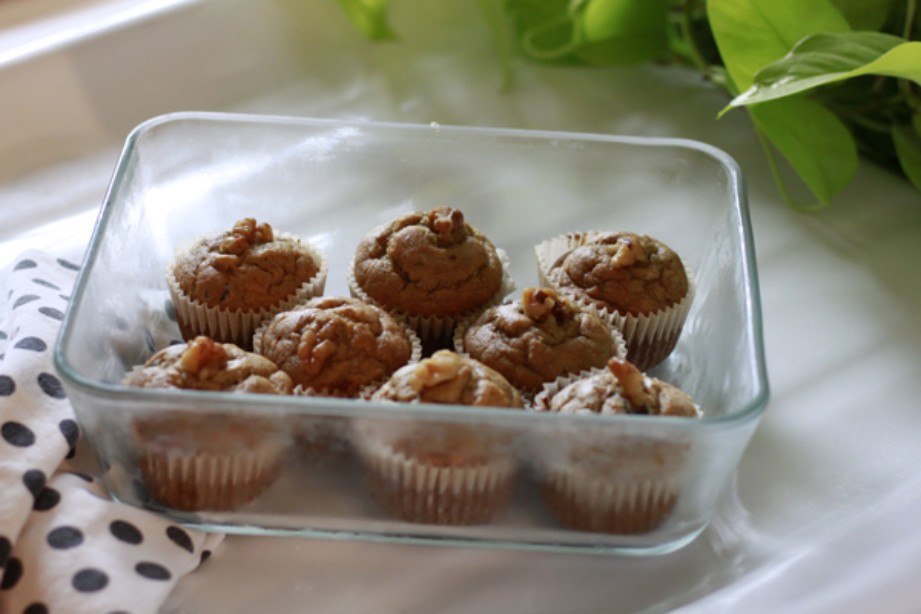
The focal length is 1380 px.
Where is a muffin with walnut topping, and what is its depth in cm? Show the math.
Position in the image: (209, 436)
Endpoints: (207, 508), (211, 340)
Size in the image = √((211 − 207)² + (508 − 340)²) = 168 px
True size ≈ 6.0 cm
Distance from the camera = focal length × true size ÷ size in the image = 1380 × 6.0 ÷ 168 = 49.3 cm
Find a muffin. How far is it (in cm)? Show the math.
Position in the image: (613, 458)
Endpoints: (600, 531), (625, 361)
Size in the image = √((625 − 600)² + (531 − 361)²) = 172 px
True size ≈ 6.1 cm
Distance from the camera = focal length × true size ÷ size in the image = 1380 × 6.1 ÷ 172 = 48.9 cm
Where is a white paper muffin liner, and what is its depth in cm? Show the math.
Position in the image: (561, 378)
Endpoints: (455, 346), (625, 356)
Size in the image = √((625 − 455)² + (356 − 346)²) = 170 px
True size ≈ 6.7 cm
Distance from the camera = focal length × true size ÷ size in the image = 1380 × 6.7 ÷ 170 = 54.4 cm
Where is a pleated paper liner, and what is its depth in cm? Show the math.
Position in the image: (438, 324)
Endpoints: (352, 295), (513, 290)
Size in the image = √((513 − 352)² + (295 − 290)²) = 161 px
True size ≈ 6.9 cm
Distance from the camera = focal length × true size ÷ size in the image = 1380 × 6.9 ÷ 161 = 59.1 cm
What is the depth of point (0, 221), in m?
0.681
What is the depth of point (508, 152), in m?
0.627
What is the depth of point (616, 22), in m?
0.764
